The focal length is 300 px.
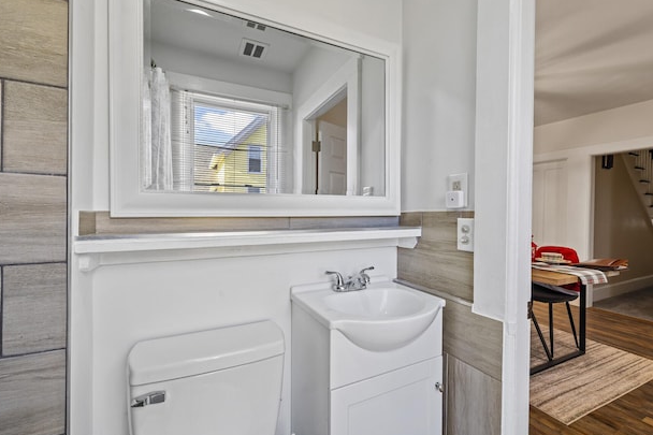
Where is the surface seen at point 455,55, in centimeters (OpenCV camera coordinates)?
(51, -64, 119)

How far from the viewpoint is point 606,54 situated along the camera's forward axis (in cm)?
237

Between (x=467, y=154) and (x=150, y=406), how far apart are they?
132cm

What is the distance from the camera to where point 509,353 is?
3.20 feet

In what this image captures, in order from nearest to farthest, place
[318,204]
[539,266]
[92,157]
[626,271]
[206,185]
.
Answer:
[92,157] → [206,185] → [318,204] → [539,266] → [626,271]

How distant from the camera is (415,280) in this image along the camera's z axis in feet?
4.58

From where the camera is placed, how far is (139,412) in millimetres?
843

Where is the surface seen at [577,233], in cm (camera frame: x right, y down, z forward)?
(320, 21, 383)

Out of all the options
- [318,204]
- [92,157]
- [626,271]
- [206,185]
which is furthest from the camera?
[626,271]

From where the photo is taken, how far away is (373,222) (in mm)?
1457

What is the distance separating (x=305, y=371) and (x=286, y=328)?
20cm

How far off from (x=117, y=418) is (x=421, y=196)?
140 cm

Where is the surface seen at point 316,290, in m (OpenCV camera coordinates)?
(-0.04, 0.32, 1.31)

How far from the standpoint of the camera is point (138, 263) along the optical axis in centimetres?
101

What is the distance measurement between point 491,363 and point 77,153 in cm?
146

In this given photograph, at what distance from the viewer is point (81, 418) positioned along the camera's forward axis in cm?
89

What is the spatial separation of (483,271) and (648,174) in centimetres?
608

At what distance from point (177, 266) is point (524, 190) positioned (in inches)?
47.7

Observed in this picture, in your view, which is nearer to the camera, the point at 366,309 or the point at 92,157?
the point at 92,157

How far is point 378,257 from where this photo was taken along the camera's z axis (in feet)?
4.90

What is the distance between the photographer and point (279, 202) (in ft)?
4.01

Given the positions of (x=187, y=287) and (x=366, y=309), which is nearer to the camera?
(x=187, y=287)
